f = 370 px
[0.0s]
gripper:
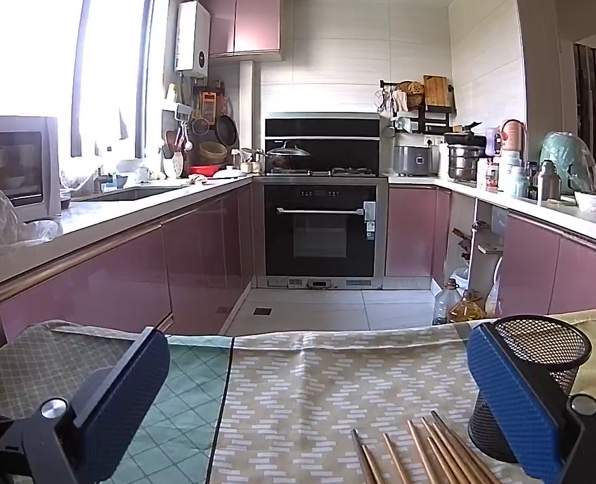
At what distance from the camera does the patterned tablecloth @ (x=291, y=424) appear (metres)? 0.30
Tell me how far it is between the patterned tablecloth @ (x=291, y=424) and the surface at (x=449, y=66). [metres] 3.10
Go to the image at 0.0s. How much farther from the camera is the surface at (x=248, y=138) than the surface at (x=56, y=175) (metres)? 2.08
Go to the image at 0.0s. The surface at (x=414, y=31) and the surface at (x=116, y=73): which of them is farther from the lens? surface at (x=414, y=31)
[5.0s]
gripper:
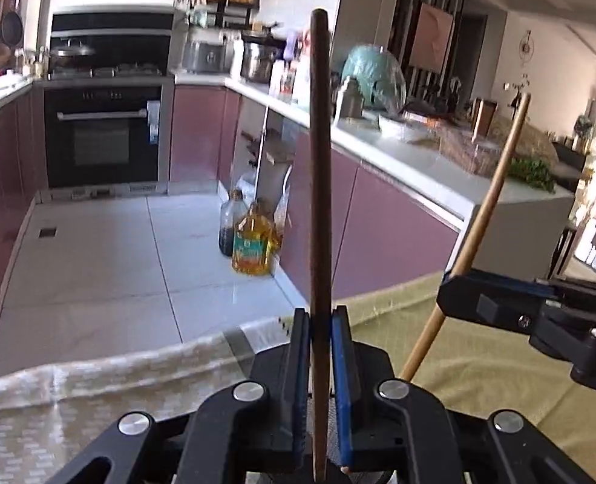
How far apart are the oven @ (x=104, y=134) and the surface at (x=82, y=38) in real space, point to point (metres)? 0.73
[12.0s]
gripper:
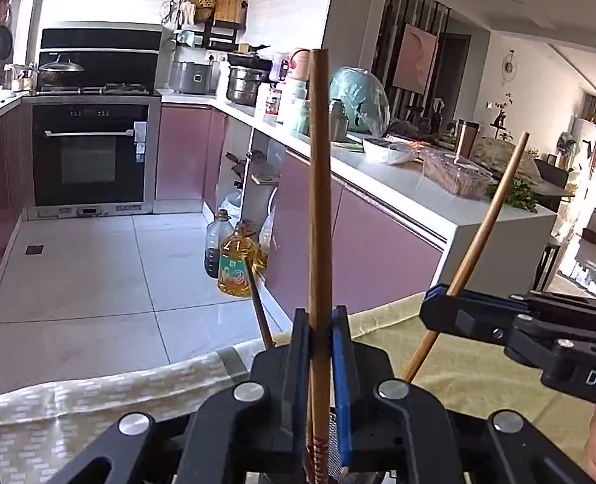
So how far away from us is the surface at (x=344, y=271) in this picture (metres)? 1.12
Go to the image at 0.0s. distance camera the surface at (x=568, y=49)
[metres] 2.42
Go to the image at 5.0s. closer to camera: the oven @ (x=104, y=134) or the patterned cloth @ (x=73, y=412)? patterned cloth
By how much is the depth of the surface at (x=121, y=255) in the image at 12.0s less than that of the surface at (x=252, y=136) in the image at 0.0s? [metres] 0.99
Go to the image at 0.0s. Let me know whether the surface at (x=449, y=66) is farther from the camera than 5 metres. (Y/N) N
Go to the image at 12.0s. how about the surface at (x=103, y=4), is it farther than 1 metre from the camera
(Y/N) Y
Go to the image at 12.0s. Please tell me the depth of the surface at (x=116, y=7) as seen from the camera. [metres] 1.99
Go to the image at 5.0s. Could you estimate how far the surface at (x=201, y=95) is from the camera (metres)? 2.11
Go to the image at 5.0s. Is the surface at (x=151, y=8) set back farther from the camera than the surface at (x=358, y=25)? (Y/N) Y
